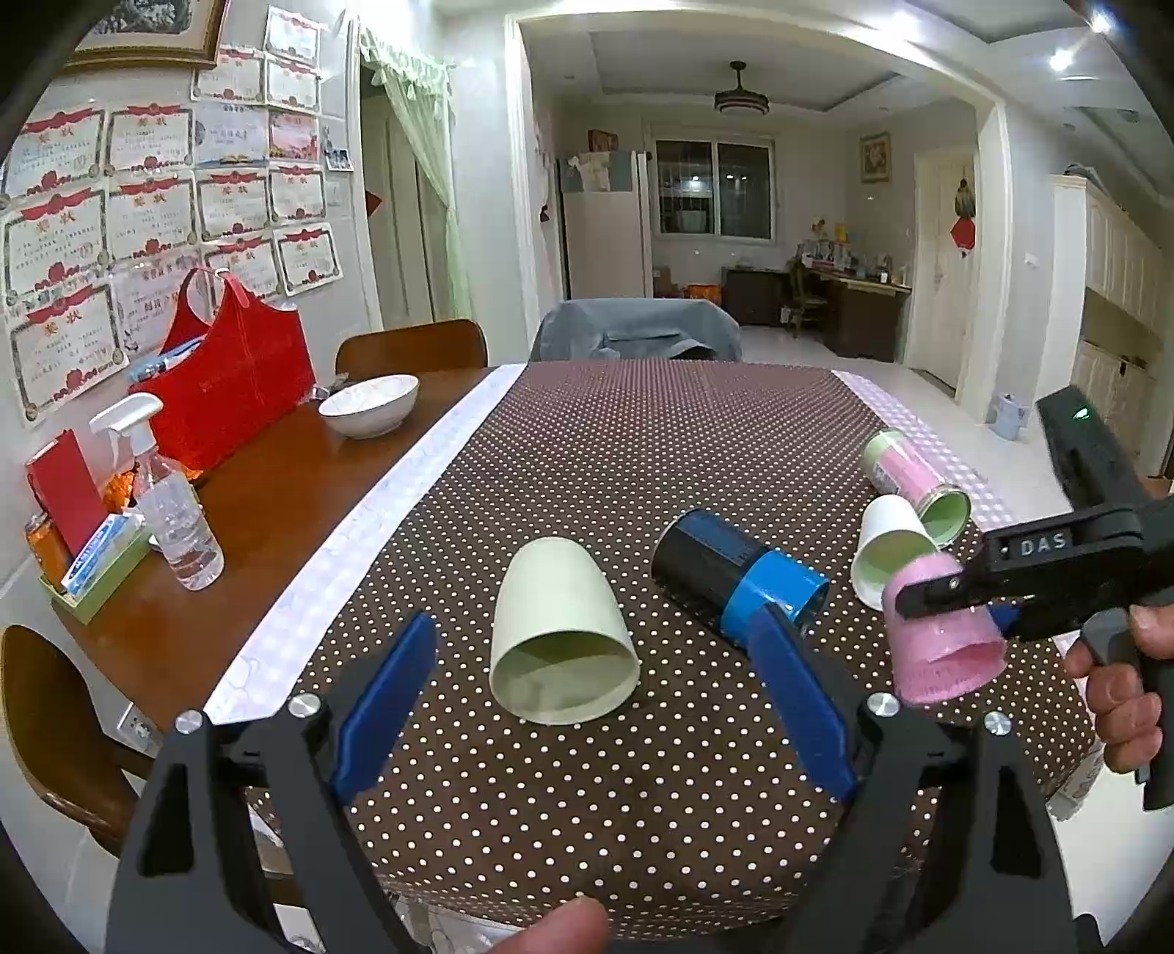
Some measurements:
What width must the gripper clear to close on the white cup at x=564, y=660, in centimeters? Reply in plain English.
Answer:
The true width of the white cup at x=564, y=660 is 7.0 cm.
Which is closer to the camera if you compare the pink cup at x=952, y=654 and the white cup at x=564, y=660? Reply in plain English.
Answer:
For the pink cup at x=952, y=654 versus the white cup at x=564, y=660, closer to the camera is the pink cup.
